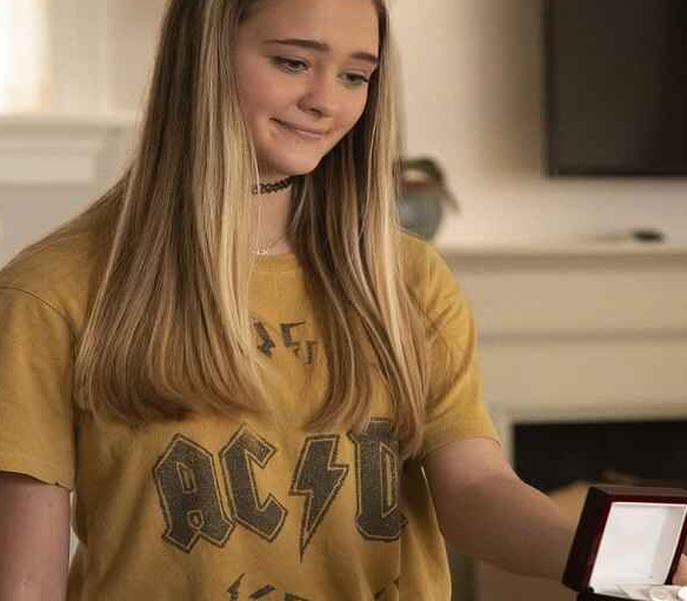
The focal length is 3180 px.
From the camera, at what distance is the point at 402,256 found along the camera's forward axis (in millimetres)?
2920

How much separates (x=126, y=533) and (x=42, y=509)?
2.9 inches

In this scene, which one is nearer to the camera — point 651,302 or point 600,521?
point 600,521

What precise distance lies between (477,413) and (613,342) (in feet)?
11.3

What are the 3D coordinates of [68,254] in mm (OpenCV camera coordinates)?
(-225, -38, 2606)

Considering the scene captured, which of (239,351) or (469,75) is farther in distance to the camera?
(469,75)

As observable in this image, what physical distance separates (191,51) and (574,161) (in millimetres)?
3566

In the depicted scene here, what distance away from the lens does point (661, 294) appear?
6256 millimetres

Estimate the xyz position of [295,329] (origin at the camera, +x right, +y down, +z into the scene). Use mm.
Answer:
(-41, 25, 2713)

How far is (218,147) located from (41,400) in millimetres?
266

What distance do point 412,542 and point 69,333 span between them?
38cm

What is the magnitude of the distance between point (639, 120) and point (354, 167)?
3.48 m

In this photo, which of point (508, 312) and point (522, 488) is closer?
point (522, 488)

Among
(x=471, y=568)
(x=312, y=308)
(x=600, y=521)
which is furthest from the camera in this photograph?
(x=471, y=568)

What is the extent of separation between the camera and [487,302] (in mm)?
6089

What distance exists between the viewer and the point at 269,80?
8.67 feet

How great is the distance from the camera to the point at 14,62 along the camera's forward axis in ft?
18.5

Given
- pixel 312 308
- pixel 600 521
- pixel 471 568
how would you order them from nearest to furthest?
pixel 600 521 < pixel 312 308 < pixel 471 568

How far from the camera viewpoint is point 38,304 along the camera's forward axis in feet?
8.34

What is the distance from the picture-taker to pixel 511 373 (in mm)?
6182

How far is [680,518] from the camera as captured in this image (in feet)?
8.01

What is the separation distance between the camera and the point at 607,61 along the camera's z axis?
622 centimetres

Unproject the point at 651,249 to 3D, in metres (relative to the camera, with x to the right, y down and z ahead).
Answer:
(0.59, -0.10, 6.12)
